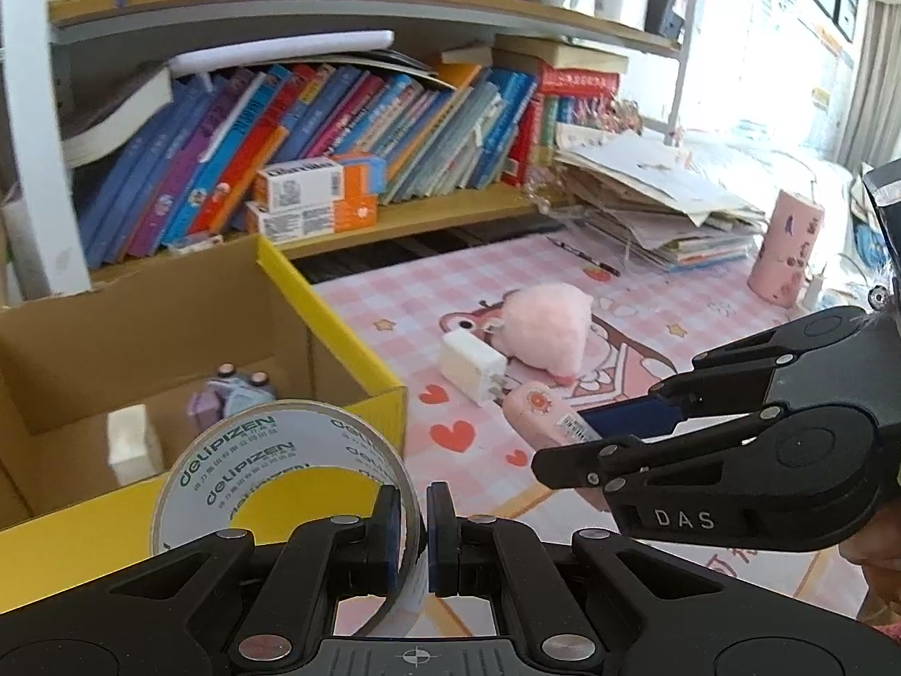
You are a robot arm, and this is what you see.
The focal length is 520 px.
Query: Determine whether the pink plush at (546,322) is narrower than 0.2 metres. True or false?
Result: True
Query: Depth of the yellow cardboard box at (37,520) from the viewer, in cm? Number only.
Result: 16.7
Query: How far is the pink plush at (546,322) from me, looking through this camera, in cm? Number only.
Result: 42.2
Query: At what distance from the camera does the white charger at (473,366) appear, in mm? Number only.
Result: 408
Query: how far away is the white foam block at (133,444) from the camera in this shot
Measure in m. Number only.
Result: 0.304
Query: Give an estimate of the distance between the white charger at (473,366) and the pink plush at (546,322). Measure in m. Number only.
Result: 0.075
